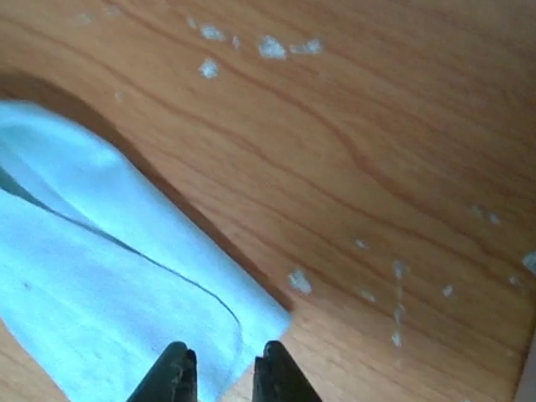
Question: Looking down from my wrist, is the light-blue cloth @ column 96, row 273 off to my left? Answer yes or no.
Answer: Yes

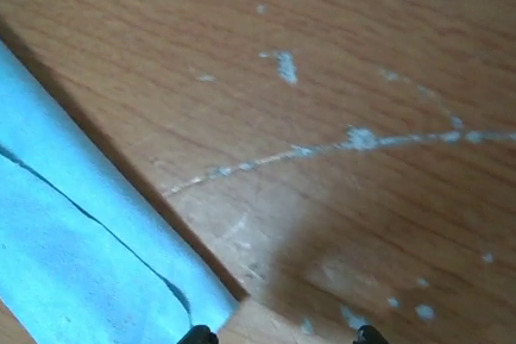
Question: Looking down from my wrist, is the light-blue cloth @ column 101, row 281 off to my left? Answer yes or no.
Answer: Yes

